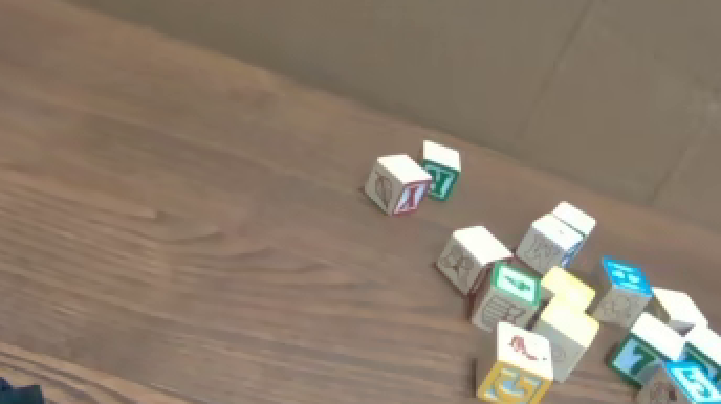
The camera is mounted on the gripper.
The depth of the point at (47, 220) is 35.7 centimetres.
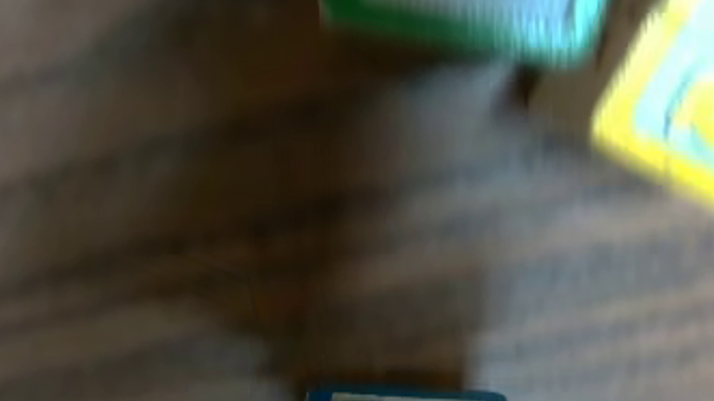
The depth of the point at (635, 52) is 7.4 centimetres.
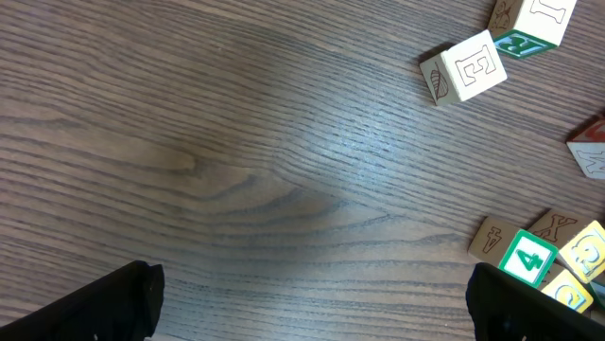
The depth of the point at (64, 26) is 18.3 centimetres.
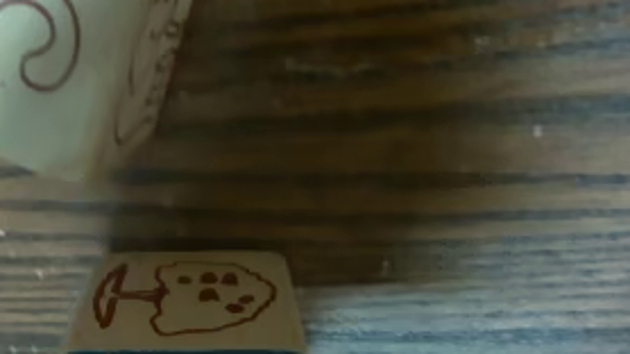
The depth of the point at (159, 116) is 11.1 centimetres.
